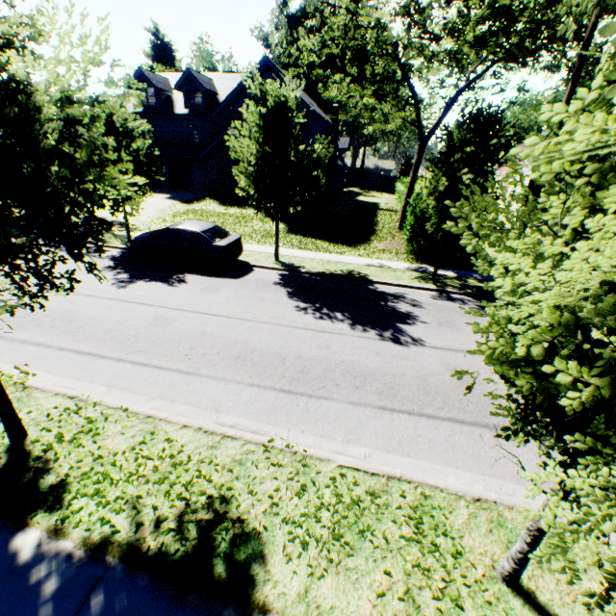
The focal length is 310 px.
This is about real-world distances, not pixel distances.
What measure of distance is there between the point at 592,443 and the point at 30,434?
272 inches

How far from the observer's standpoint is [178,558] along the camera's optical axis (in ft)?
11.5

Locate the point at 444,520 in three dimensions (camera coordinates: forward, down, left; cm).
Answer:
(407, 281, -180)

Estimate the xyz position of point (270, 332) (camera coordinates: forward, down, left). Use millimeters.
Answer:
(8492, 677, 1022)

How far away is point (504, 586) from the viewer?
3.45 meters

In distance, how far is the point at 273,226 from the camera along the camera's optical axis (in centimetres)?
2100

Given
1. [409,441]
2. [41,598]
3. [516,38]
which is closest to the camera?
[41,598]

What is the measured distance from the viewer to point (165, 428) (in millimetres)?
5168

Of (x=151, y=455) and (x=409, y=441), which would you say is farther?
(x=409, y=441)

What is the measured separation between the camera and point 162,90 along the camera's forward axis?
29.5 metres

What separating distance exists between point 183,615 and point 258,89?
1401 centimetres

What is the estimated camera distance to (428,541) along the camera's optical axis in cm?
383

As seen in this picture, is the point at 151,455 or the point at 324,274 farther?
the point at 324,274

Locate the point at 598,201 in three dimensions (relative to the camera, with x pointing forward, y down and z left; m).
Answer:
(2.10, -0.72, -1.97)

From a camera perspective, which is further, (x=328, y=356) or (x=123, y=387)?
(x=328, y=356)

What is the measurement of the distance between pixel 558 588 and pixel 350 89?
18.9 meters

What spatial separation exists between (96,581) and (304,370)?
15.1ft

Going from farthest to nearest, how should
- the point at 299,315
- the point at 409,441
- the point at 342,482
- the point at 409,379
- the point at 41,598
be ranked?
the point at 299,315 > the point at 409,379 > the point at 409,441 > the point at 342,482 > the point at 41,598

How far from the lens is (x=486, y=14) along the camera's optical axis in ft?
38.6

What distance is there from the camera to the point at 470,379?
7078 millimetres

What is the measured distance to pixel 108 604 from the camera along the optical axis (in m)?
3.12

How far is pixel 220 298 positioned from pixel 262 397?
16.7ft

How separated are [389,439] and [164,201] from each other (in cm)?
2679
